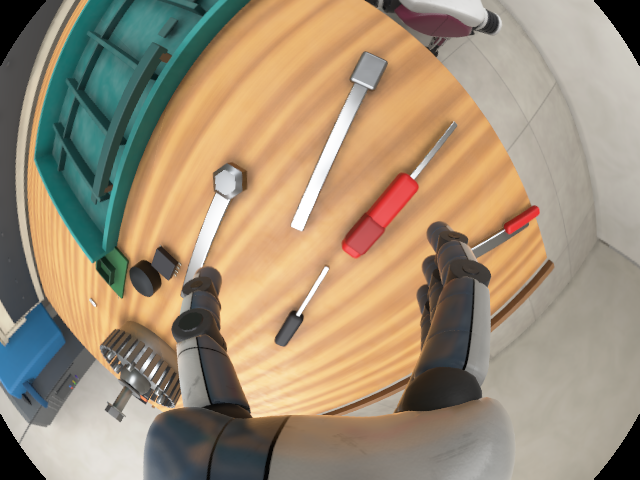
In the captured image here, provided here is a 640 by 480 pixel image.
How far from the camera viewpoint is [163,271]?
12.83 inches

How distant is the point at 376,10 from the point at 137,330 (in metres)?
0.83

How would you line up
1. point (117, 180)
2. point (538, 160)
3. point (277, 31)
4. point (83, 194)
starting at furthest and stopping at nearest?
1. point (538, 160)
2. point (83, 194)
3. point (117, 180)
4. point (277, 31)

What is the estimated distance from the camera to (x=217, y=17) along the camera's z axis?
0.520 ft

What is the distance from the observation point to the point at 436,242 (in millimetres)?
105

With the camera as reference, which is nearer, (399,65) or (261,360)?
(399,65)

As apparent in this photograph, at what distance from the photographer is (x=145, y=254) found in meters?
0.34

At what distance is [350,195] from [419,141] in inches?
4.65

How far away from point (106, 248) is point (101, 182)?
0.672 feet

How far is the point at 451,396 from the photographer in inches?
1.16

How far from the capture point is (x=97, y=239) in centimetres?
29.4

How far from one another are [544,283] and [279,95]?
228.2 cm

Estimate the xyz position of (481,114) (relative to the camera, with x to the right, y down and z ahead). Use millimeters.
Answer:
(230, -178, 216)

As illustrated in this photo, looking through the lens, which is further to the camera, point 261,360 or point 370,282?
point 261,360

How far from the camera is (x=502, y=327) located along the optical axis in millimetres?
1349

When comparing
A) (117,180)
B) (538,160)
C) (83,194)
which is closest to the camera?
(117,180)

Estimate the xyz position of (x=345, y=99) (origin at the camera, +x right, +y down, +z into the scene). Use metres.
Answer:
(0.031, -0.173, 0.230)

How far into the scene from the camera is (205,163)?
26.9 centimetres

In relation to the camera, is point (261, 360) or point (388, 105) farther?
point (261, 360)

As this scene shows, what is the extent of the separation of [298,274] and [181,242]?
208 millimetres

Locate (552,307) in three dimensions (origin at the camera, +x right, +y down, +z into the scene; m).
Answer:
(2.315, 0.672, 1.215)

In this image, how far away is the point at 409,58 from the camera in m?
0.20

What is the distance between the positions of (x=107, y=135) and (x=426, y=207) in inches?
17.33
